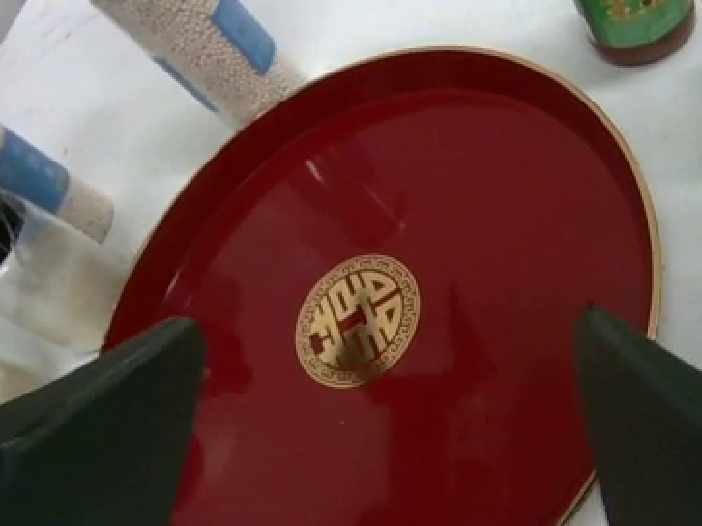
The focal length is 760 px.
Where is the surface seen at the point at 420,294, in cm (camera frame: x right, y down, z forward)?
(3.3, 1.5, 36.2)

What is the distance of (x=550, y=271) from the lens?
33.0cm

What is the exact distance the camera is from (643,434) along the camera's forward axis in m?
0.104

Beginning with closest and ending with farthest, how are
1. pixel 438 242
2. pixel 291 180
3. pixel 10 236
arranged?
pixel 438 242 < pixel 10 236 < pixel 291 180

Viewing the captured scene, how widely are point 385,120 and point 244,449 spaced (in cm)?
19.3

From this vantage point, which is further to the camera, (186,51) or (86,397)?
(186,51)

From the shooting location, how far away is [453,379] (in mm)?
331

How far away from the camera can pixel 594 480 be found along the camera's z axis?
0.867 feet

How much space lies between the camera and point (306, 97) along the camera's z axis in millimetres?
446

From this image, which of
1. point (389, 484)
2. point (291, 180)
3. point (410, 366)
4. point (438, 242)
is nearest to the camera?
point (389, 484)

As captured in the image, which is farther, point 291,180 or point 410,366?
point 291,180

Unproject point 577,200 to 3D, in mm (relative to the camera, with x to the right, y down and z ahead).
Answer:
(103, -29, 339)

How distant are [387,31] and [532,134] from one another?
14.8 cm

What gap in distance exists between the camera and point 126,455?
11.5 centimetres

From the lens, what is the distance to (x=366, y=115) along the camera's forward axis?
0.440 m

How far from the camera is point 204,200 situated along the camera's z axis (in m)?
0.463

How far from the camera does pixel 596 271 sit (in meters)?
0.317

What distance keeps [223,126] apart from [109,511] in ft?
1.412

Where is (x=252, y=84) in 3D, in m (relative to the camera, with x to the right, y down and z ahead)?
(-0.057, -0.104, 0.446)

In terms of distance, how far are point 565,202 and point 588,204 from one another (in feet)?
0.037

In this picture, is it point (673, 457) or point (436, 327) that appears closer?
point (673, 457)

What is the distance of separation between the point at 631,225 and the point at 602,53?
100mm

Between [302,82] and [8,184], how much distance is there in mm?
187
